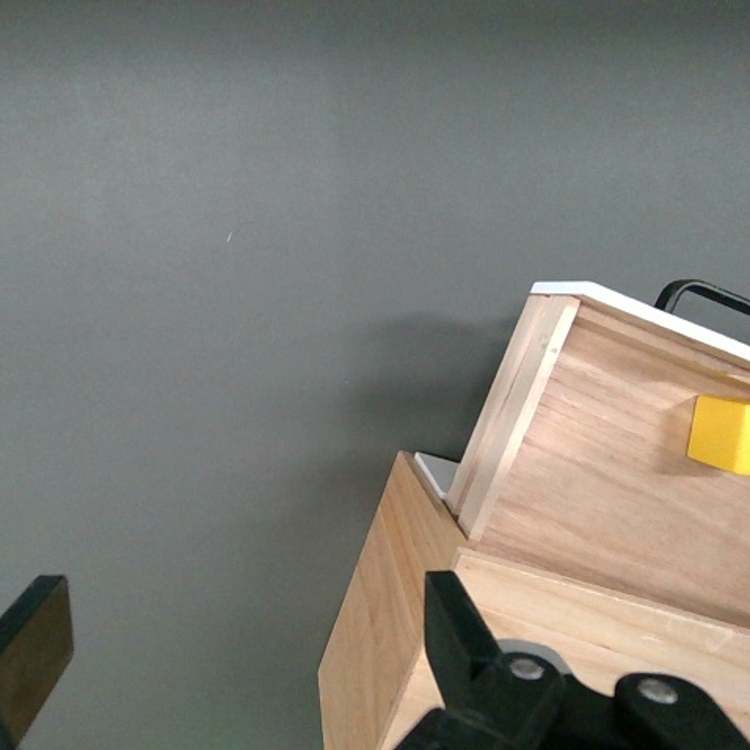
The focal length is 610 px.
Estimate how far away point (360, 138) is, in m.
0.52
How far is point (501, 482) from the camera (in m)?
0.40
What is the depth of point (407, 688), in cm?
39.9
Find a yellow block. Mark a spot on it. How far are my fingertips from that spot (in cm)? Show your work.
Where the fingertips would meet: pixel (250, 613), depth ≈ 16.4 cm
Yellow block: pixel (739, 435), depth ≈ 42.4 cm
Forward = object depth − fingertip depth = 42.4 − 16.4 = 26.0 cm
Right of the fingertips ≈ 32.8 cm
Down from the fingertips ≈ -2.6 cm
Total distance = √(forward² + right² + down²) = √(26.0² + 32.8² + (-2.6)²) = 41.9 cm
